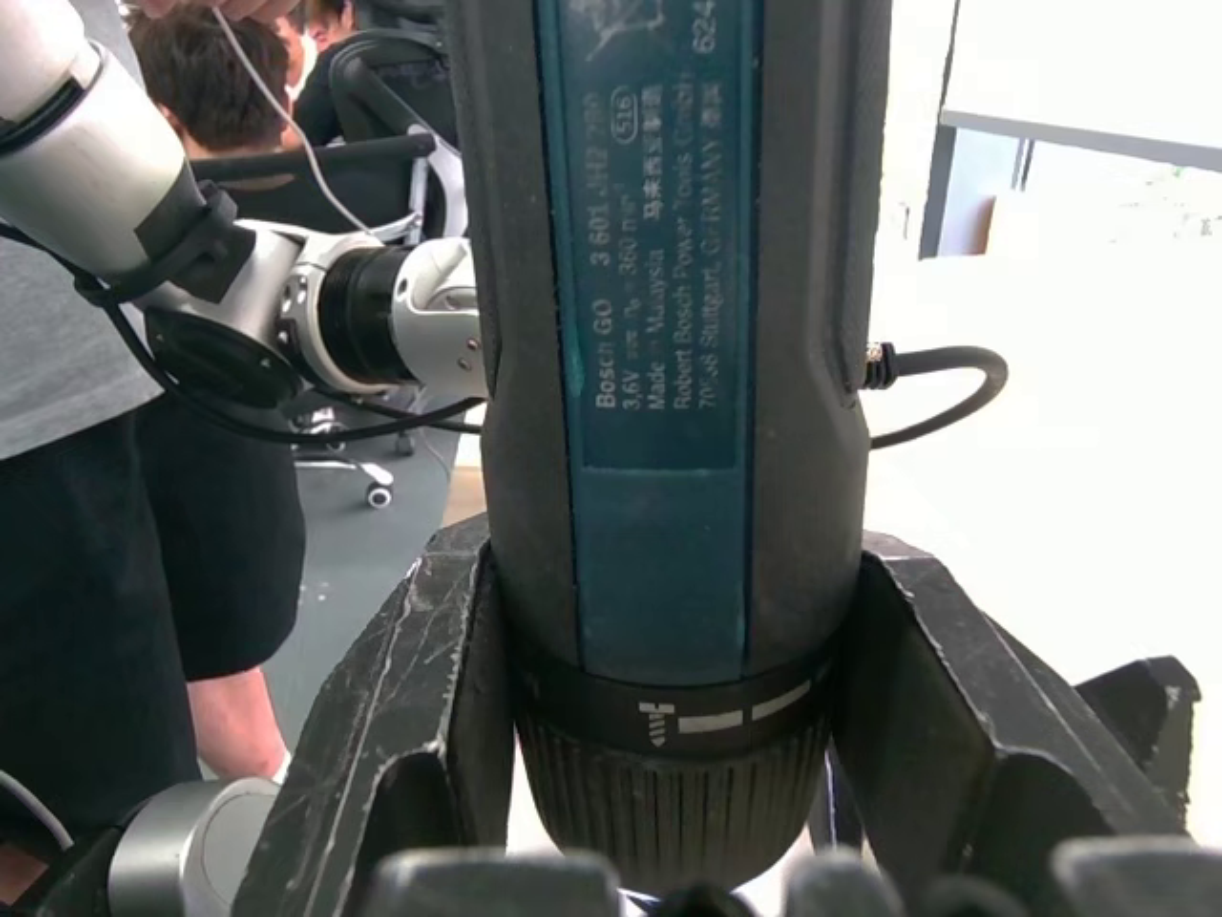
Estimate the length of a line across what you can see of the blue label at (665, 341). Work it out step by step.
Real size ~ 1.5 cm
Opposite edges: (564, 341), (749, 341)
Size in pixels = 749 - 564 = 185 px
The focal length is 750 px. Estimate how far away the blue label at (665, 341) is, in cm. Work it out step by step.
Distance = focal length * real size / size in pixels = 750 * 1.5 / 185 = 6.1 cm
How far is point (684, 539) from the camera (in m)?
0.065
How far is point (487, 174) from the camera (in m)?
0.062
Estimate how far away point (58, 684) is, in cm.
48.4
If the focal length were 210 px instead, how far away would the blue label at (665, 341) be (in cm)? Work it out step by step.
Distance = focal length * real size / size in pixels = 210 * 1.5 / 185 = 1.7 cm
